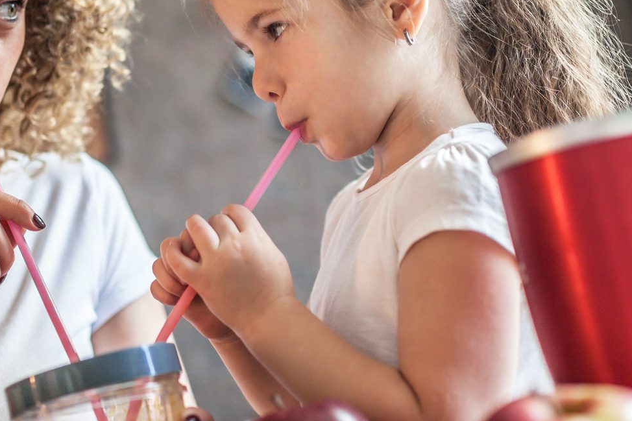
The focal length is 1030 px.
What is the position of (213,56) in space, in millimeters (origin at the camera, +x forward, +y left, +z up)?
(3057, 309, 462)

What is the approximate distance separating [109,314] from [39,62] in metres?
0.35

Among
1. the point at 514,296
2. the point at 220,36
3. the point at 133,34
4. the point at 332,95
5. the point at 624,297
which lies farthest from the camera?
the point at 133,34

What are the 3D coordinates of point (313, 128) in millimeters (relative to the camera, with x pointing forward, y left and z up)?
(1014, 3, 81)

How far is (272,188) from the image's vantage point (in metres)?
3.03

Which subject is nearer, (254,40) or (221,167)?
(254,40)

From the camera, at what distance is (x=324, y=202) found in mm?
3084

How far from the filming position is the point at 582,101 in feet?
3.59

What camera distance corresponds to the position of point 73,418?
67cm

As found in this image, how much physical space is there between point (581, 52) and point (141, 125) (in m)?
2.06

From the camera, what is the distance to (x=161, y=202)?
2991 millimetres

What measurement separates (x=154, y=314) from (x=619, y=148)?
99 cm

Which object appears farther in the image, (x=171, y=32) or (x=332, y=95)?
(x=171, y=32)

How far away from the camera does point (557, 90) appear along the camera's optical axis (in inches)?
42.8

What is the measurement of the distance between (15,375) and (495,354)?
2.42ft

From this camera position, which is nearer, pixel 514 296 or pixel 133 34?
pixel 514 296

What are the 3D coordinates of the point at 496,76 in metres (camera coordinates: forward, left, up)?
(1.08, -0.19, 0.14)

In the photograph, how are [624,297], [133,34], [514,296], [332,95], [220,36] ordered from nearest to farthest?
[624,297] < [514,296] < [332,95] < [220,36] < [133,34]

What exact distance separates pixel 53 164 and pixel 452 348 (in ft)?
2.97

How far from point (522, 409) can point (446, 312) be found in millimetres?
209

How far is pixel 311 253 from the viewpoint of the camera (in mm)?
3070

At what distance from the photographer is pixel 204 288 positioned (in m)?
0.82

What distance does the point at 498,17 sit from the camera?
1.08 meters
